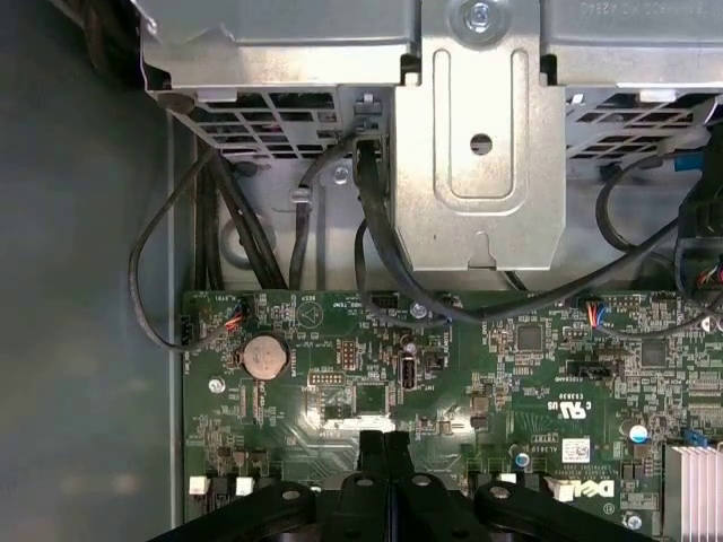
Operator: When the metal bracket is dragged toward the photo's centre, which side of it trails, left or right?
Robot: Right.
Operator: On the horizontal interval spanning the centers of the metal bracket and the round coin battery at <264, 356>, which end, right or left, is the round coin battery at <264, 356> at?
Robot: Left.
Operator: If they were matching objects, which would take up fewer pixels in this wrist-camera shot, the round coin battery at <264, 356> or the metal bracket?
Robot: The round coin battery.
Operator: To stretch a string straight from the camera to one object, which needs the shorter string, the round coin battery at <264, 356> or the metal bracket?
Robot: The metal bracket.
